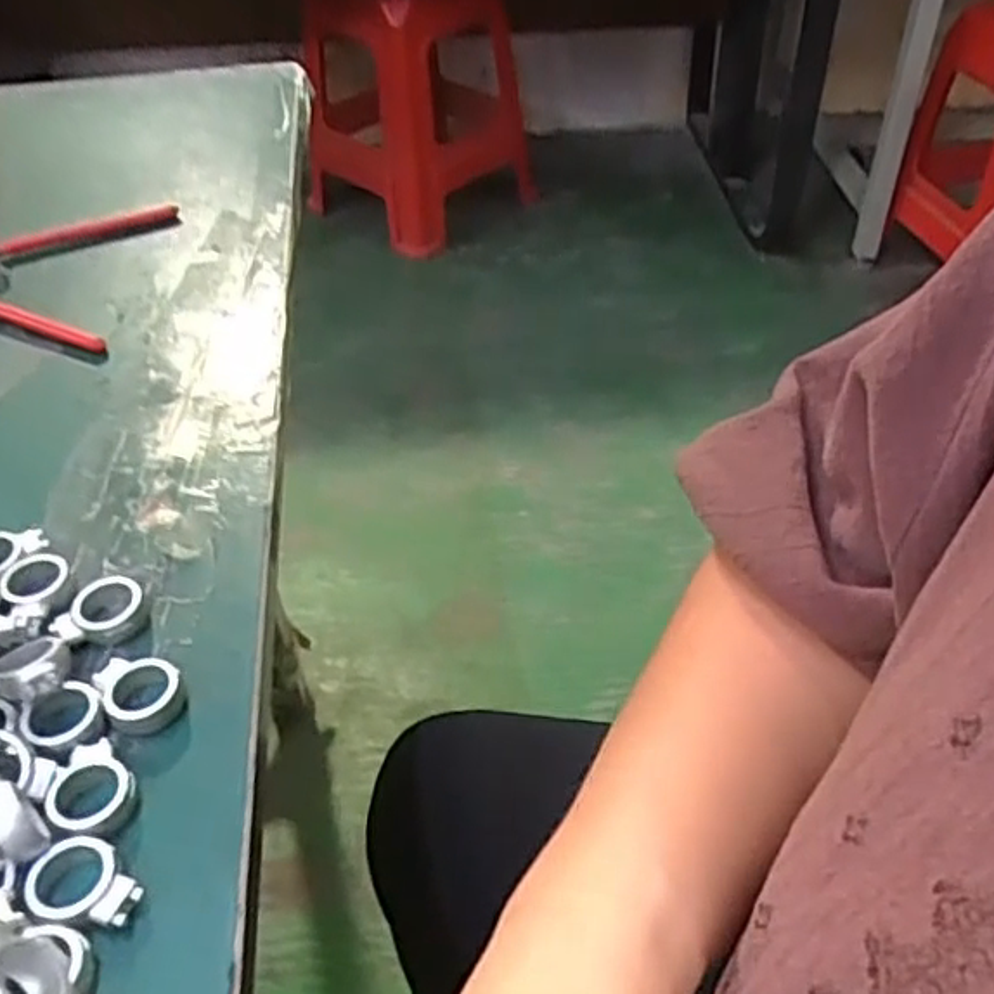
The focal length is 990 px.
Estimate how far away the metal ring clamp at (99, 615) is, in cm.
37.0
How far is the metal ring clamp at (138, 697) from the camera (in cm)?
34.6
